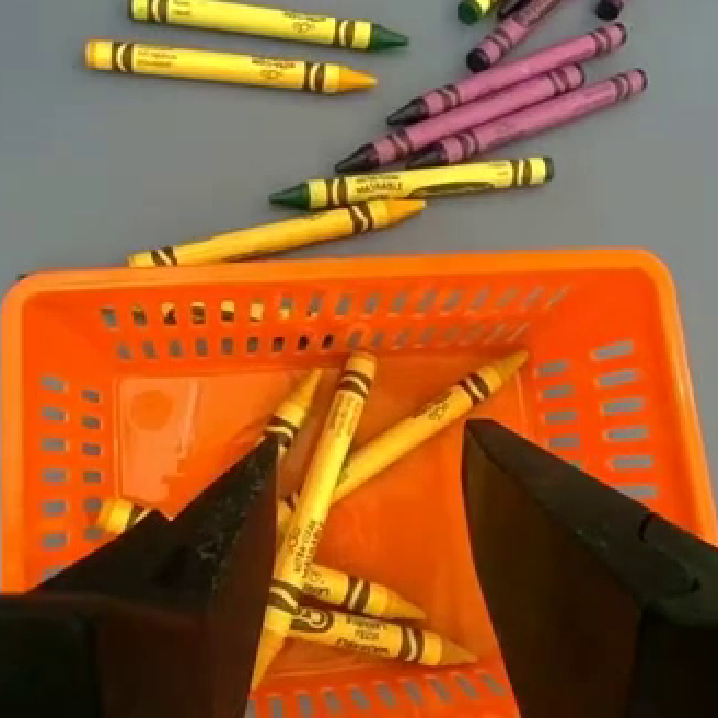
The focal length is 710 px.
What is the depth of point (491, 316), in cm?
18.8
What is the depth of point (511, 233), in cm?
22.8
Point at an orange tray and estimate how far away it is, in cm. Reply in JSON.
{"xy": [154, 355], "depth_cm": 19.4}
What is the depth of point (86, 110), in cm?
22.1
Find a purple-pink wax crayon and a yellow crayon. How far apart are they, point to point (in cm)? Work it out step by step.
Purple-pink wax crayon: pixel (460, 147), depth ≈ 22.5 cm
Yellow crayon: pixel (114, 58), depth ≈ 21.9 cm
Gap in the image plane ≈ 11.2 cm
Depth gap = 22.5 − 21.9 = 0.6 cm
Distance = √(gap in the image plane² + depth gap²) = √(11.2² + 0.6²) = 11.2 cm
